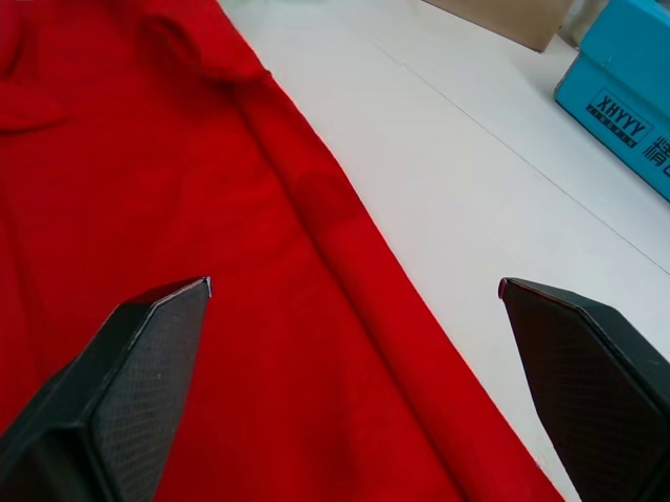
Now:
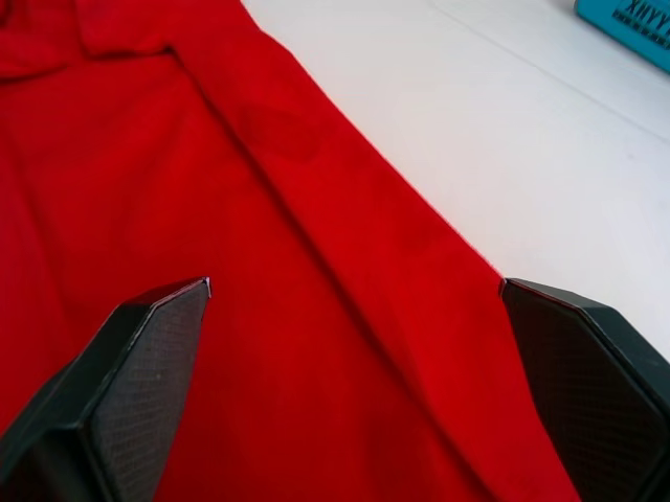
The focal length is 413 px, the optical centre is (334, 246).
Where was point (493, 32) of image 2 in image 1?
[478, 113]
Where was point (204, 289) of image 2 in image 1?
on the gripper
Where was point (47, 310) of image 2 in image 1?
[24, 384]
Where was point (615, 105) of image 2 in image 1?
[583, 196]
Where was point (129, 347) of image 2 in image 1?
on the gripper
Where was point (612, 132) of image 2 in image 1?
[579, 224]
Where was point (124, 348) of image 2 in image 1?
on the gripper
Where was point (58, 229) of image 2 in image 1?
[43, 297]
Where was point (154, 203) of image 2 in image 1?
[140, 275]
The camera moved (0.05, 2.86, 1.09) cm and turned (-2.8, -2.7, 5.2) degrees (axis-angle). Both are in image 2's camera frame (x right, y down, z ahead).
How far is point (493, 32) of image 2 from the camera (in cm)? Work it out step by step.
Same point in image 1: (478, 113)
Lens distortion: small
With the camera's turn undone = (478, 113) rotated by (2.8, 2.7, -5.2) degrees = (489, 74)
Shift in y = 74 - 32 = 42 px
Pixels from centre = 74 - 246 = -172 px
Depth = (focal length * move down - pixels from centre * move ahead) / shift = (413 * 2.86 - (-172) * 1.09) / 42 = (1181.18 - (-187.48)) / 42 = 1368.66 / 42 = 32.6 cm
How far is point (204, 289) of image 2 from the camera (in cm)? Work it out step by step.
Same point in image 1: it moves with the camera, so can't triangulate
Depth by eye: about 10.1 cm
